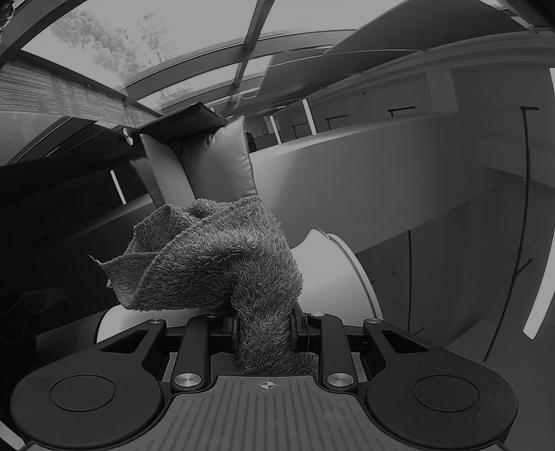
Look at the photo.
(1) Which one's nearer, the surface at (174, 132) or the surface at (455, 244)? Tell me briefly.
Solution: the surface at (174, 132)
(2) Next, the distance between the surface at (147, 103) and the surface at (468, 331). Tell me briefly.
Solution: approx 17.0 ft
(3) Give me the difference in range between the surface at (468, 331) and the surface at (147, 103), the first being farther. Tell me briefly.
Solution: Something like 1.8 ft.
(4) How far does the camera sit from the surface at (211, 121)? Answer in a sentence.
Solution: The camera is 3.4 ft from the surface at (211, 121).
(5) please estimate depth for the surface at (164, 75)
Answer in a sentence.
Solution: It's 5.3 ft away.
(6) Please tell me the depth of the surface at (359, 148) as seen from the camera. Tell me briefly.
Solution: Close to 5.7 ft.
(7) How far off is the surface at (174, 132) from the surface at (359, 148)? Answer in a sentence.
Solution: I get 4.5 ft.
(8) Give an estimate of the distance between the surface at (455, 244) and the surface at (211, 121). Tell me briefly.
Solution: About 12.3 ft apart.
